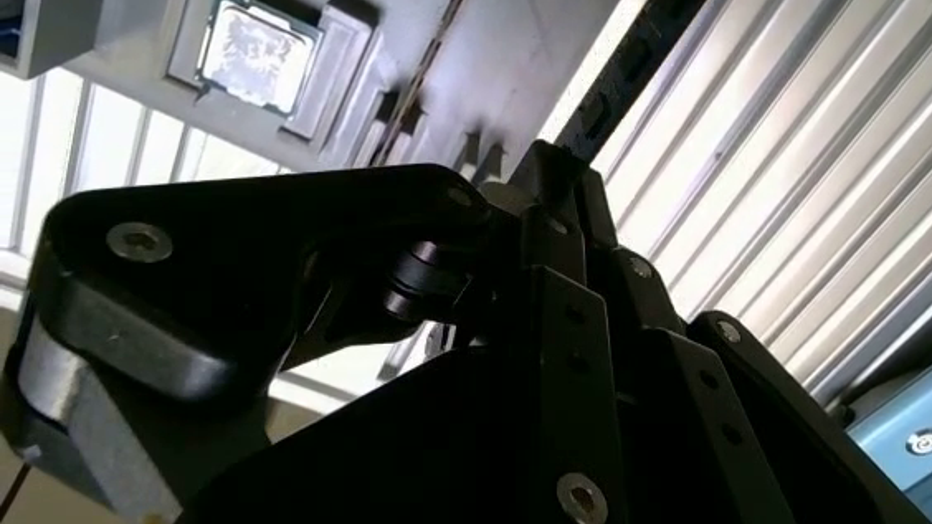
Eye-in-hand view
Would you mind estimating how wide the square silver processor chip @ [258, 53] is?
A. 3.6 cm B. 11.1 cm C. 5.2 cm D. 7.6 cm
A

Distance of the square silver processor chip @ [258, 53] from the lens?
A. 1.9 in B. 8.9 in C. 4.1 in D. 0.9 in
B

